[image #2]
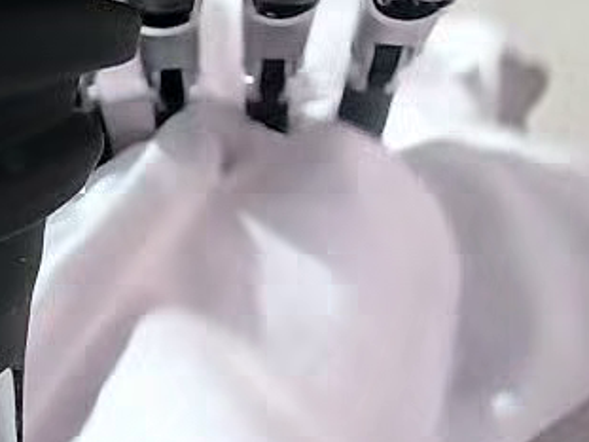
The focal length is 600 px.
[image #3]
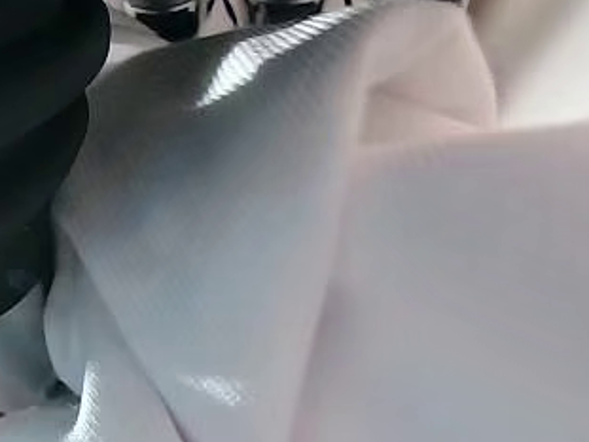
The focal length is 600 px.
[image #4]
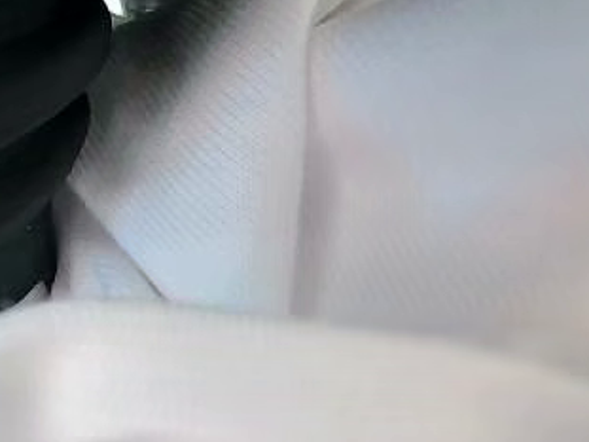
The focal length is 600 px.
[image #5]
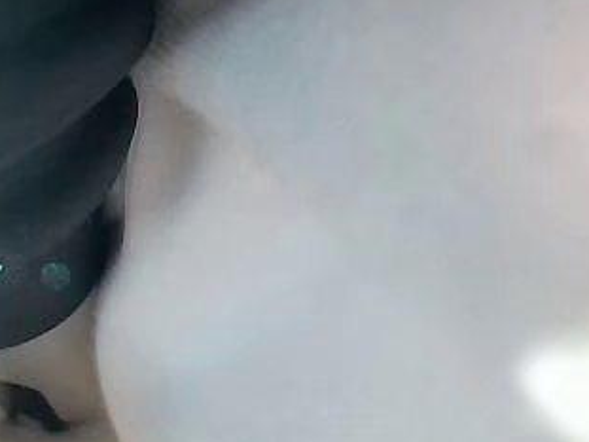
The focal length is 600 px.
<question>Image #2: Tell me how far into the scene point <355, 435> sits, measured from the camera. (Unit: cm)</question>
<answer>10.7</answer>
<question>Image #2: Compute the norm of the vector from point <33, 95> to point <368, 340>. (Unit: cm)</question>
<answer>9.4</answer>
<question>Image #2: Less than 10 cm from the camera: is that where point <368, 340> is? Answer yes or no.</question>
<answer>No</answer>
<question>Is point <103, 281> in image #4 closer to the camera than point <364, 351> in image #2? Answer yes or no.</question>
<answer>Yes</answer>
